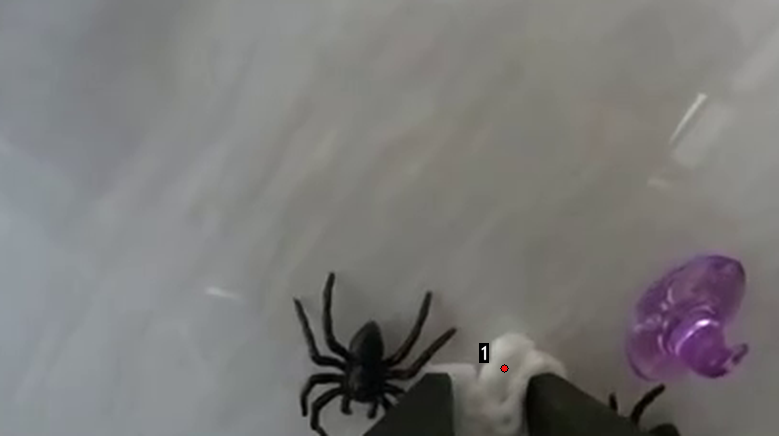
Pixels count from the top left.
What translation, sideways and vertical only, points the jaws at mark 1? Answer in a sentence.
0.1 centimeters right and 0.8 centimeters up should do it.

